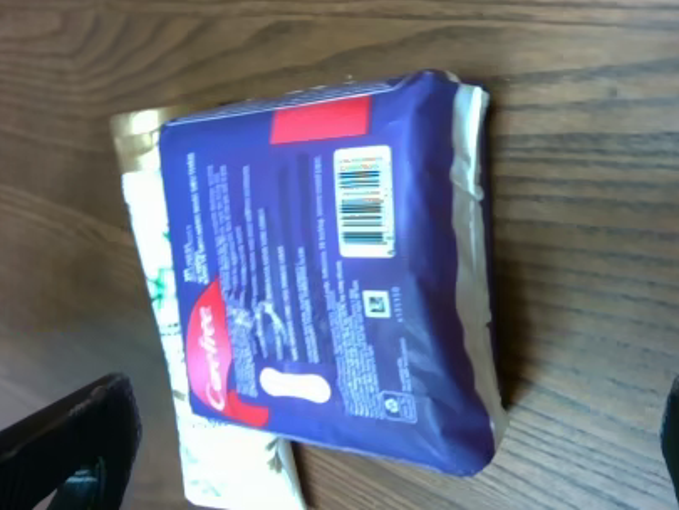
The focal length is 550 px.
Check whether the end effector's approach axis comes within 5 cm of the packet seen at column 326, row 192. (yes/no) Yes.
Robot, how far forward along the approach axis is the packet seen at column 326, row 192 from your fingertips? Roughly 8.2 cm.
